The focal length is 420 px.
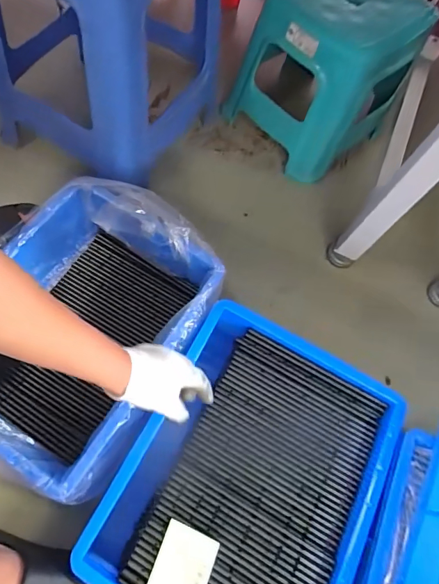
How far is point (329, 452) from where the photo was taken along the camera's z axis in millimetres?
644

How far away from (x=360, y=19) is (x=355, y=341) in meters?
0.551

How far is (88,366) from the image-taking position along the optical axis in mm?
397

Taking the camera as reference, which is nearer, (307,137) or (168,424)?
(168,424)

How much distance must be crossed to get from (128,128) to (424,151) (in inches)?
17.51

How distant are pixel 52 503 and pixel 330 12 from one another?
882 millimetres

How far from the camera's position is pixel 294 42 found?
2.358 ft

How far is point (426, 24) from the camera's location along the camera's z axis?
2.486ft

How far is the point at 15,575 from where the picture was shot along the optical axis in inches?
18.97

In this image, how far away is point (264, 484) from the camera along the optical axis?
60.4 cm

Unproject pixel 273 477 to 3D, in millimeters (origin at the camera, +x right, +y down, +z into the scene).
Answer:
(61, 250, 611)

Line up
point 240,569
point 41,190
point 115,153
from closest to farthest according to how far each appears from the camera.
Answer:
point 240,569 → point 115,153 → point 41,190

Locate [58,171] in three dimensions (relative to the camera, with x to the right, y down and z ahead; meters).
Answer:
(-0.405, -0.298, 0.968)

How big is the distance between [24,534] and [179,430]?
0.260 meters

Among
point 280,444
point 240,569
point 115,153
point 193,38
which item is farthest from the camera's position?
point 193,38

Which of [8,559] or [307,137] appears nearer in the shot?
[8,559]

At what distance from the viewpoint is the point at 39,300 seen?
355 mm

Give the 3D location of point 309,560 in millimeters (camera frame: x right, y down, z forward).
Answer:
(100, 333, 572)

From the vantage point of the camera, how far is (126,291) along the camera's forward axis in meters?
0.748

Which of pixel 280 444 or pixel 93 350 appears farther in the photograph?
pixel 280 444

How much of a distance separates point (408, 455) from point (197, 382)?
330 millimetres

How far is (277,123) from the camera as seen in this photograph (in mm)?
854

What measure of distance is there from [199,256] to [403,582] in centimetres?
48.9
